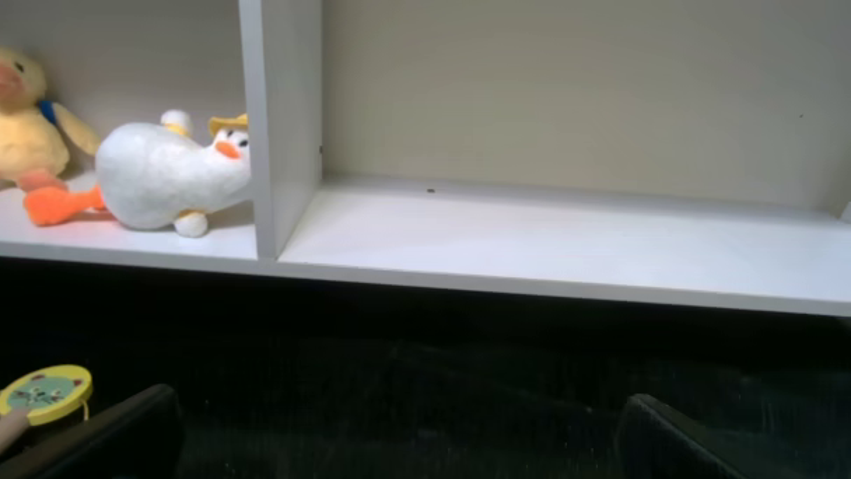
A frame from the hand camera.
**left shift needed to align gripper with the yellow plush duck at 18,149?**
Yes.

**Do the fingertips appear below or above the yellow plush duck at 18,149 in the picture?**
Below.

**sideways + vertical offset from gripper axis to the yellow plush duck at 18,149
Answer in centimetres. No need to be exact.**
Left 33cm / down 3cm.

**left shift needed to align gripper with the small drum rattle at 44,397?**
Yes.

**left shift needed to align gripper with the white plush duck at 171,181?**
Yes.

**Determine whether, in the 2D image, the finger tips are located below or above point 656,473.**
Above.

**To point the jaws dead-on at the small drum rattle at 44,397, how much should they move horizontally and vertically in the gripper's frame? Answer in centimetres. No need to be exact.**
Left 23cm / down 14cm.

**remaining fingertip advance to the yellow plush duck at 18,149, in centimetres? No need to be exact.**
Approx. 30cm.

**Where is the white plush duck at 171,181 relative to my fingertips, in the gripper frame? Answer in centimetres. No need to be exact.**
Left 16cm / down 3cm / forward 22cm.

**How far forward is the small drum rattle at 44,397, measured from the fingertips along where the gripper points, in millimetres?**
Approx. 132mm.

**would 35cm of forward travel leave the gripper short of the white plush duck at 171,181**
No.

